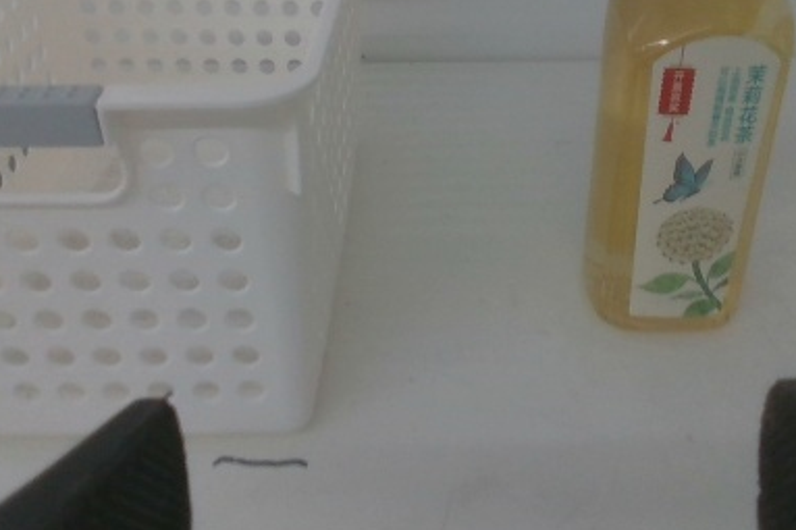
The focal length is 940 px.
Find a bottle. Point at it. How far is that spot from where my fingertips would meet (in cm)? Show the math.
Where the fingertips would meet: at (474, 462), depth: about 11.9 cm
Bottle: at (699, 21), depth: about 29.6 cm
Ahead = object depth - fingertip depth = 29.6 - 11.9 = 17.7 cm
Right of the fingertips: about 7.6 cm
Down from the fingertips: about -9.2 cm
Straight-line distance = sqrt(ahead^2 + right^2 + down^2) = sqrt(17.7^2 + 7.6^2 + (-9.2)^2) = 21.3 cm
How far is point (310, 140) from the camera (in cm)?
26.1
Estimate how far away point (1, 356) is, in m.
0.301
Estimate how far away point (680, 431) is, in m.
0.336
